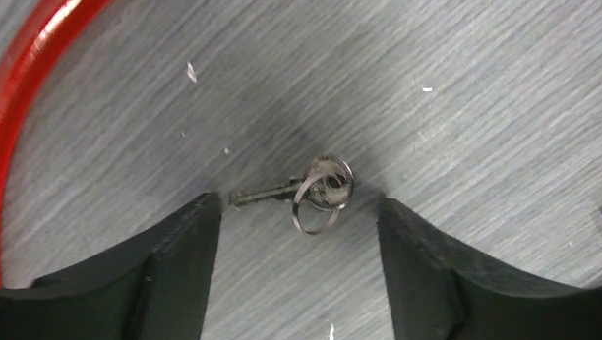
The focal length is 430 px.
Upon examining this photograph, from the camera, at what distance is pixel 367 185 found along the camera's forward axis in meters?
0.150

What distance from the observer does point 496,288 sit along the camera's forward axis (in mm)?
66

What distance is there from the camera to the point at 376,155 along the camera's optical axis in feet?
0.478

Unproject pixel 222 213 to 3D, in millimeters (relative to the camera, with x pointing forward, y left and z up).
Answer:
(155, 28, -16)

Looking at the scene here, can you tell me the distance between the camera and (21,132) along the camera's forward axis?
14.2cm

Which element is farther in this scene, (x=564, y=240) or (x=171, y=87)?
(x=564, y=240)

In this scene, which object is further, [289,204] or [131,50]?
[289,204]

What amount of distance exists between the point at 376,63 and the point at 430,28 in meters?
0.019

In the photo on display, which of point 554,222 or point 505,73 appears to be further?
point 554,222

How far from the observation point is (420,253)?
3.81 inches

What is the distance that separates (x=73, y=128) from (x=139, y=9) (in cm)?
4.6

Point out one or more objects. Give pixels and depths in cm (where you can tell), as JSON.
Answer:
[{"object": "small silver key", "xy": [326, 184], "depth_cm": 14.9}, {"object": "red cable", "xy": [16, 89]}]

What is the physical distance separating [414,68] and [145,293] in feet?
0.329

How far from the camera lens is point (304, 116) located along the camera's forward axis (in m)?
0.140

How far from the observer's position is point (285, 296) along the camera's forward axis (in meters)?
0.169

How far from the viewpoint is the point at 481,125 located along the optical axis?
0.141m

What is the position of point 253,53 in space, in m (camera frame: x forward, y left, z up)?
(0.132, 0.015, 0.037)

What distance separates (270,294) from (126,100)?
0.090 metres
